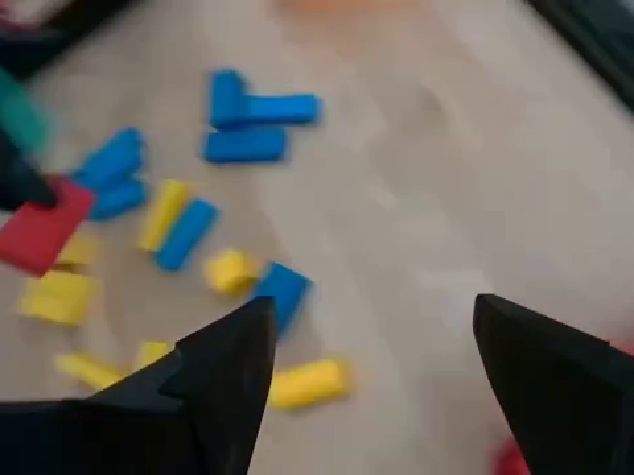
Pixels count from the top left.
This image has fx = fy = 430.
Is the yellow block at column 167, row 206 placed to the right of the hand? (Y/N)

N.

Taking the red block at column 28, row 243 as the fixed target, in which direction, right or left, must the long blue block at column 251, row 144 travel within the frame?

Left.

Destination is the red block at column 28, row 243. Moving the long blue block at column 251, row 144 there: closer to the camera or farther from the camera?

Closer.

